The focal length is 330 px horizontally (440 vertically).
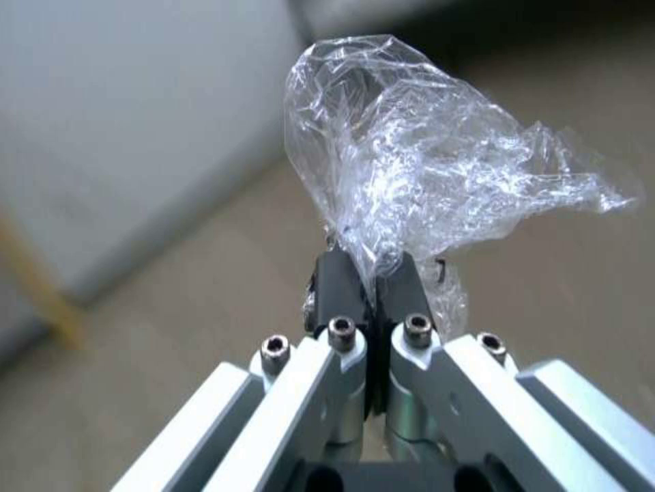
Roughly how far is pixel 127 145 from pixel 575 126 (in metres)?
1.800

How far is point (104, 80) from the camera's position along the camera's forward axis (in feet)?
4.982

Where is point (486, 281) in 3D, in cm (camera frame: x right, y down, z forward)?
(30.9, 5.1, 64.3)

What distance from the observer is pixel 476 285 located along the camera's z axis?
0.648 meters

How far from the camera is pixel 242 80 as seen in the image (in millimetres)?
1929

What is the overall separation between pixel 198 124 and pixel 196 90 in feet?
0.432

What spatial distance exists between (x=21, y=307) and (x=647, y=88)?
7.486 ft

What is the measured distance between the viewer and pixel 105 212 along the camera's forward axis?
1.579 meters

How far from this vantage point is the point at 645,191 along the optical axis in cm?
63.7

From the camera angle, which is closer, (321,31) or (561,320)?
(561,320)

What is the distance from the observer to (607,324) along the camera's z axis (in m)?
0.497

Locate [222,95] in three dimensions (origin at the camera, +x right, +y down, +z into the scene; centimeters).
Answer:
(-59.3, -64.5, 186.7)

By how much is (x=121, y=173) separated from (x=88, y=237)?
271 millimetres

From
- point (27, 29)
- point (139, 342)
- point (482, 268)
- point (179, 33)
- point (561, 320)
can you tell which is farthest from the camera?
point (179, 33)

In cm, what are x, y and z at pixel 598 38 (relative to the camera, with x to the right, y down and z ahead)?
(94.4, -54.6, 114.4)

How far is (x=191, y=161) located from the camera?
1797 millimetres

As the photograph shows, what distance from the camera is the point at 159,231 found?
172.3 centimetres

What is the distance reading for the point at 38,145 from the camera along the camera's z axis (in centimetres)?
140.6

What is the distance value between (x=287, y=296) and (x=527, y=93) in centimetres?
93.3

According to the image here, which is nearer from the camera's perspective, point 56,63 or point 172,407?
point 172,407

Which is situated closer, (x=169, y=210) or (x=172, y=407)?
(x=172, y=407)

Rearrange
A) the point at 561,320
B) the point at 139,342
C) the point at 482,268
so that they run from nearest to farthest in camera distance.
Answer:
the point at 561,320 < the point at 482,268 < the point at 139,342

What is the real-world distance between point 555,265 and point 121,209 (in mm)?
1762
